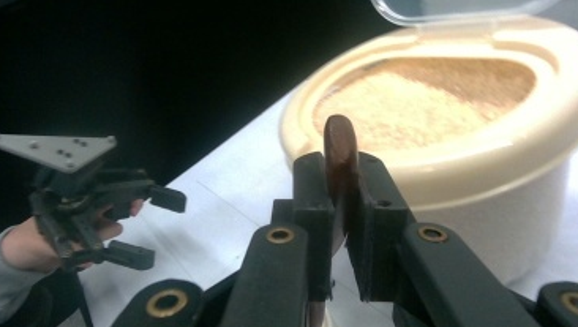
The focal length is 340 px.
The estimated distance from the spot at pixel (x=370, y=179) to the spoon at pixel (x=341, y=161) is 0.009 m.
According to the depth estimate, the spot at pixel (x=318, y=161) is 0.107 m from the camera.
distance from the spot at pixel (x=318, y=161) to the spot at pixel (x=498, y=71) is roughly 0.193 m
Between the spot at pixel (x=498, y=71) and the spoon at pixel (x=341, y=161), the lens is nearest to the spoon at pixel (x=341, y=161).
